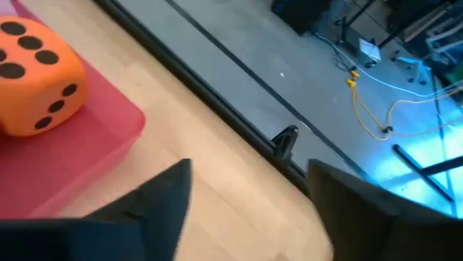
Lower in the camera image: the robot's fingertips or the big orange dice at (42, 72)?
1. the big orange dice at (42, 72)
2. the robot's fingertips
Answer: 2.
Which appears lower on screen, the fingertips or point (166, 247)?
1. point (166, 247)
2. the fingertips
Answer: 1.
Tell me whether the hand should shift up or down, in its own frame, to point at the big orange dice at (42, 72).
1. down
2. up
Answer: 2.
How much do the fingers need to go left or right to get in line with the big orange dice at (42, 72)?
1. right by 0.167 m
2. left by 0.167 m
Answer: 2.
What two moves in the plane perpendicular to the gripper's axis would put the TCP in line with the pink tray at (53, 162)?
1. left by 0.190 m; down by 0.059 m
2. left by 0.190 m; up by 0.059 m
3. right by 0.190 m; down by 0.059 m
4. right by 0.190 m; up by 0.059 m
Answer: 1.
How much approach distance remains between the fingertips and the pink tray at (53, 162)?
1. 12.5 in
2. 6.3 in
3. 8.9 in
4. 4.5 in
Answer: 4.
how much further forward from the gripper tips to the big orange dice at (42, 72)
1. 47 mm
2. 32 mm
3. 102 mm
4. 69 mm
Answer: 3.
